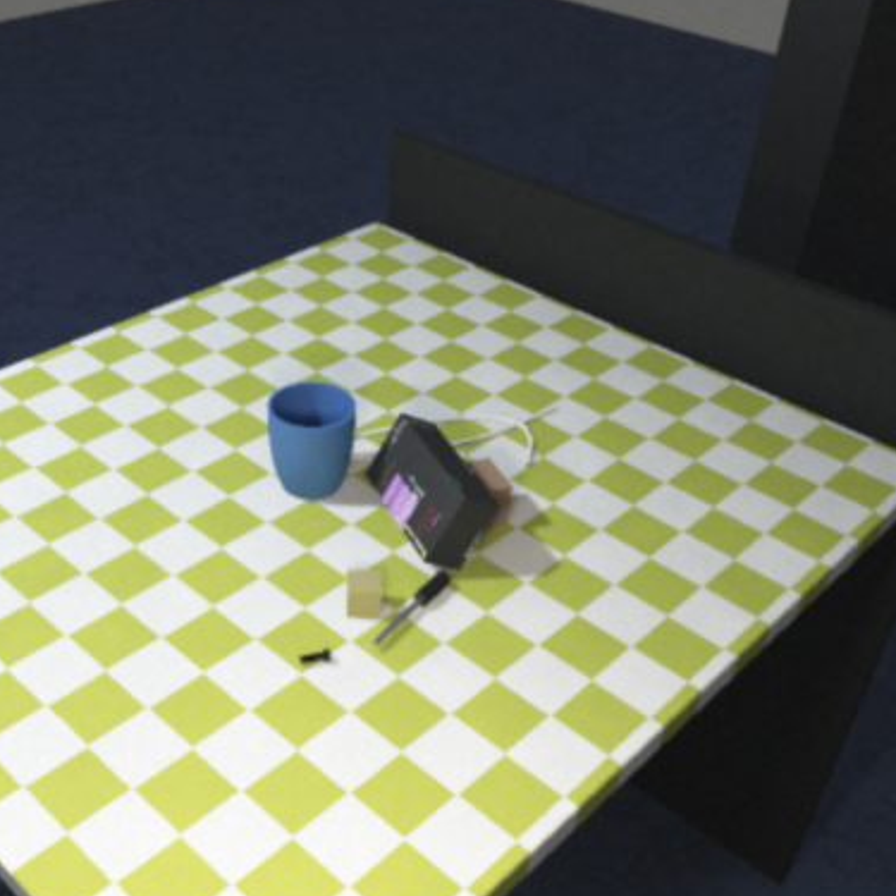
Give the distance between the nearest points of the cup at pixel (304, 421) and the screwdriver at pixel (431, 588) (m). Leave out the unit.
0.16
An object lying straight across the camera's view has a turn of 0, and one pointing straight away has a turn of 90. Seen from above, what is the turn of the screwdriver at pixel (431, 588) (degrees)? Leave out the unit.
58
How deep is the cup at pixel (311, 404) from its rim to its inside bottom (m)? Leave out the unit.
0.09
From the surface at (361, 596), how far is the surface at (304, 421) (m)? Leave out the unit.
0.26
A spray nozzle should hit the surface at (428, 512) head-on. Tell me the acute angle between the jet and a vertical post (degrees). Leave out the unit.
62
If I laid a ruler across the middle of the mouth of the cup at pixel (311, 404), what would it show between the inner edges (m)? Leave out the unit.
0.08
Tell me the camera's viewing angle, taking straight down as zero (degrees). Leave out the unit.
56
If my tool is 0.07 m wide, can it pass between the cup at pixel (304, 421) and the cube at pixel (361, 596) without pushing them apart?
Yes
